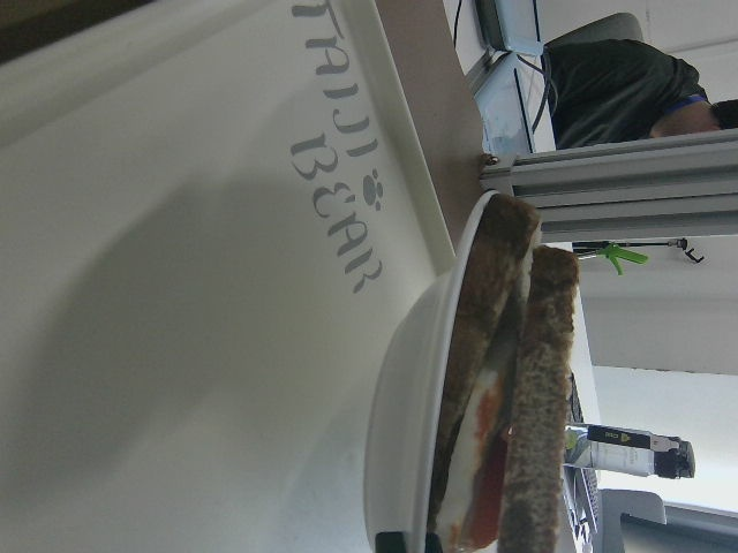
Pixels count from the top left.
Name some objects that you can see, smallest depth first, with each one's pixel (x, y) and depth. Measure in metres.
1. sandwich: [498, 451]; 0.157 m
2. white tray: [215, 244]; 0.177 m
3. black computer monitor: [499, 100]; 0.712 m
4. black computer monitor: [512, 25]; 0.752 m

